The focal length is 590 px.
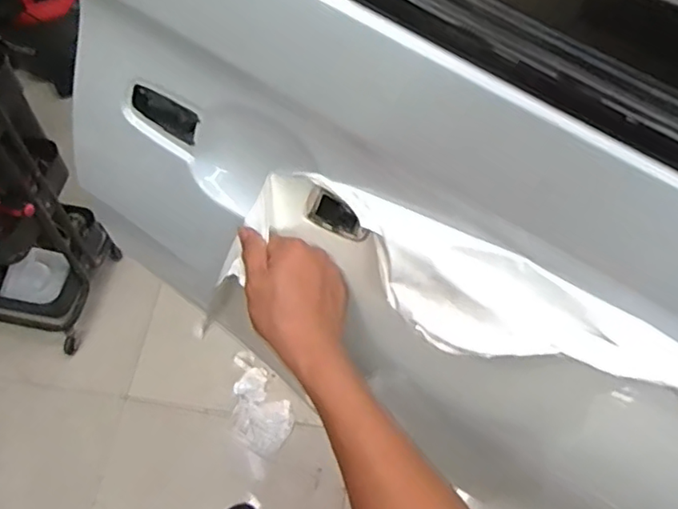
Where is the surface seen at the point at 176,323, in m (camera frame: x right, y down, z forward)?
(-0.472, 0.200, 1.702)

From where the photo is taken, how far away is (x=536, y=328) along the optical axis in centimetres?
44.3

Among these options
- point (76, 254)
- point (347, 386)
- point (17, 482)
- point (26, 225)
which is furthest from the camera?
point (76, 254)

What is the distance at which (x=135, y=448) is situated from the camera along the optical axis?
5.052ft

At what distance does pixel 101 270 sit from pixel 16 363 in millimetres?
347

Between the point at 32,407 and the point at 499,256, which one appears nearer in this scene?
the point at 499,256

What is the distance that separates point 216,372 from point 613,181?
3.733 feet

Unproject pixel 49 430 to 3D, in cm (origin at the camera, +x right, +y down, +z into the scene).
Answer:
(-77.9, 47.2, 156.5)

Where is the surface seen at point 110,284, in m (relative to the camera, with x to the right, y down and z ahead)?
(-0.683, 0.090, 1.739)

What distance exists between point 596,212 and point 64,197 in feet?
4.460

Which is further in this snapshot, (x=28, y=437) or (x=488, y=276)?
(x=28, y=437)

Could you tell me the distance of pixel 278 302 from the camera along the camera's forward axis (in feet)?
1.544

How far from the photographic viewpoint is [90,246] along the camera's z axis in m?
1.708

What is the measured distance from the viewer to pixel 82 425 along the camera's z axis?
1.572m

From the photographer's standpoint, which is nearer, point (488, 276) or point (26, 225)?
point (488, 276)

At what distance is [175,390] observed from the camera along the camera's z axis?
1.621 m

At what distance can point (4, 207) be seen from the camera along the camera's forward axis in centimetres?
133.9

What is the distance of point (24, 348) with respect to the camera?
1670 millimetres

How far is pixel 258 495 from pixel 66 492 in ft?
1.601

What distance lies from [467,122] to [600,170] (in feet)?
0.688

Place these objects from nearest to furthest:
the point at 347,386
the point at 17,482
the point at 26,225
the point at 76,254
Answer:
the point at 347,386, the point at 26,225, the point at 17,482, the point at 76,254

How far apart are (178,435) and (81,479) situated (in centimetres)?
26.3

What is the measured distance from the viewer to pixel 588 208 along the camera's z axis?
0.911 meters
